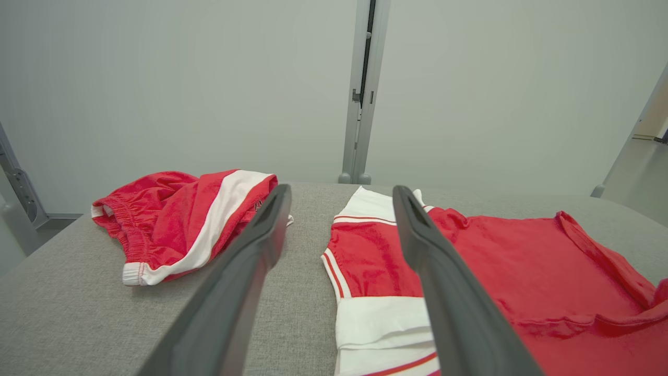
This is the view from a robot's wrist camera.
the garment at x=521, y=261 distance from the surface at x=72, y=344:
48.9 cm
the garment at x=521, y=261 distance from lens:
32.7 cm
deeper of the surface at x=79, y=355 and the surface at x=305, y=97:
the surface at x=305, y=97
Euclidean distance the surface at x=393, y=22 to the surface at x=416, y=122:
28.5 cm
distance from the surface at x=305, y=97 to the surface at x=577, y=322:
69.7 cm
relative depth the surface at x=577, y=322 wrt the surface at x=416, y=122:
-55.4 cm
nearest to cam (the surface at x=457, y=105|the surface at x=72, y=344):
the surface at x=72, y=344
